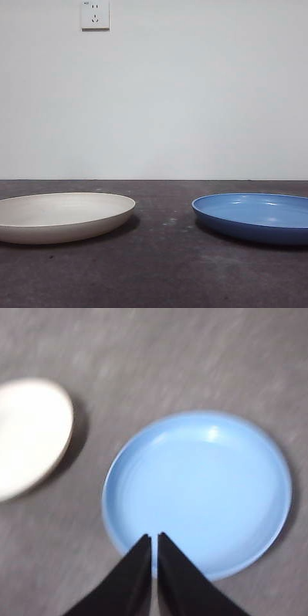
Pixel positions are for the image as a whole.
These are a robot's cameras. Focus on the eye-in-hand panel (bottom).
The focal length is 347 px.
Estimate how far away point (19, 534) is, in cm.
42.4
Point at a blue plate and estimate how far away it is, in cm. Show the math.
Pixel: (197, 493)
Opposite edges: (111, 466), (287, 516)
Span in pixels = sqrt((287 - 111)^2 + (516 - 466)^2) = 183 px
True span: about 19.9 cm
Depth = focal length * true span / span in pixels = 347 * 19.9 / 183 = 37.7 cm
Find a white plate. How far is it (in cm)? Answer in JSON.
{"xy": [7, 439], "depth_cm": 50.1}
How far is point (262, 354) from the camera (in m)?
0.475
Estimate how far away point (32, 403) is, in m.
0.521
